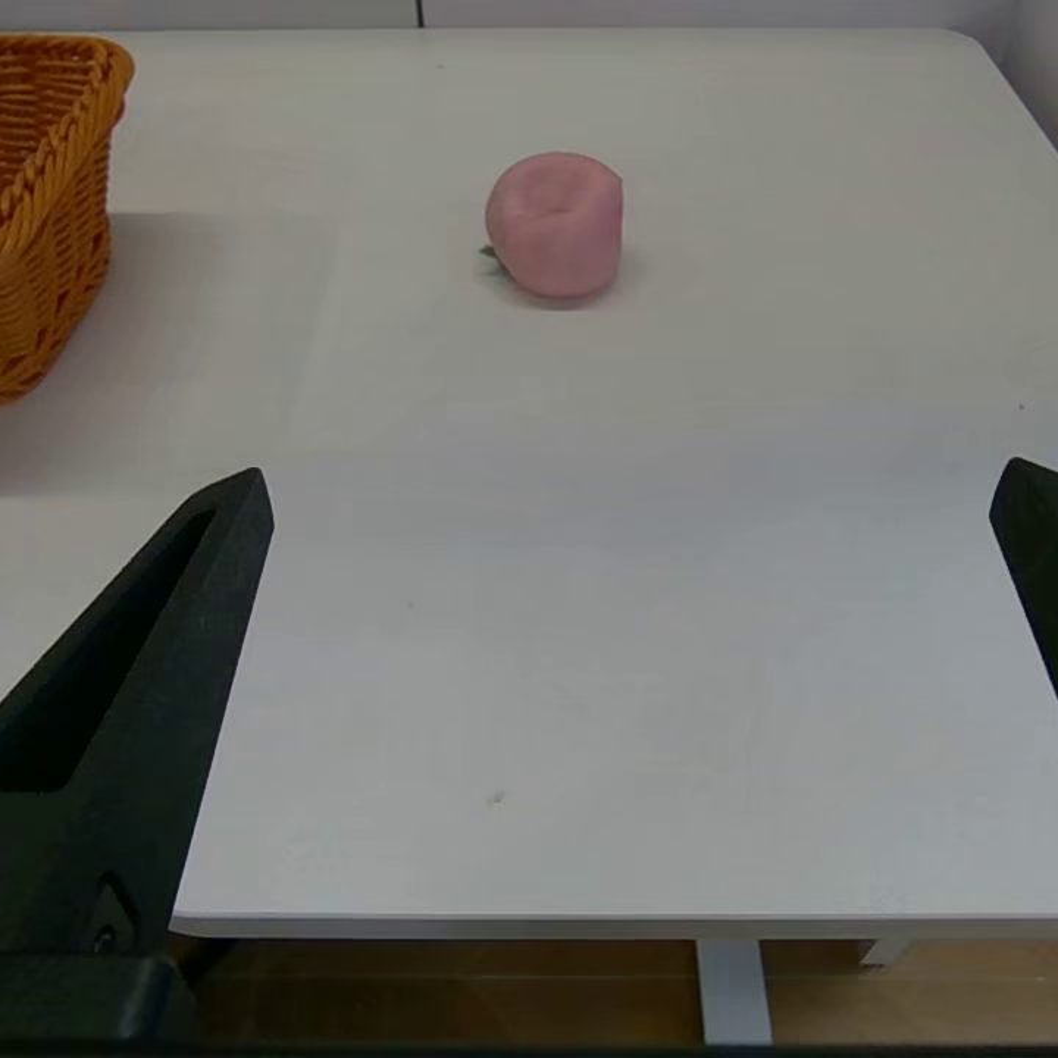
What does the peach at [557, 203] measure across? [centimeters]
I'd estimate 5.9 cm.
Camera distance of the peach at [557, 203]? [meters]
Looks like 0.415 m.
